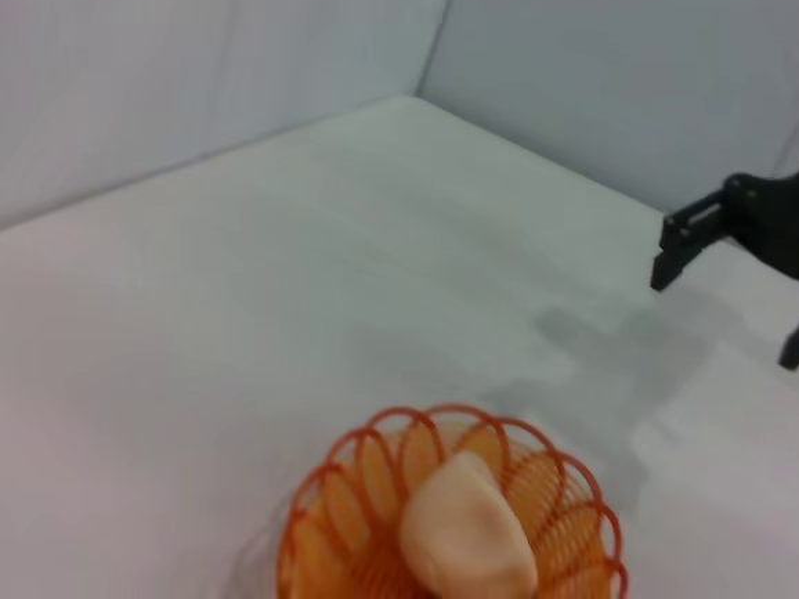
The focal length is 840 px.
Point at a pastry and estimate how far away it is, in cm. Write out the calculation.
Position in the image: (469, 534)
Edges: (410, 572), (513, 515)
Size in the image = √((513 - 410)² + (572 - 515)²) = 118 px
Physical size ≈ 4.6 cm
Distance from the camera = focal length · physical size / size in the image = 840 · 4.6 / 118 = 32.7 cm
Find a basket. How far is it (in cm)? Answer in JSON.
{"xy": [346, 516], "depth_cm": 35.1}
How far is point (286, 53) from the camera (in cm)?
66.3
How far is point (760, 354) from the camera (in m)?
0.686
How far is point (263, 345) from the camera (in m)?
0.478
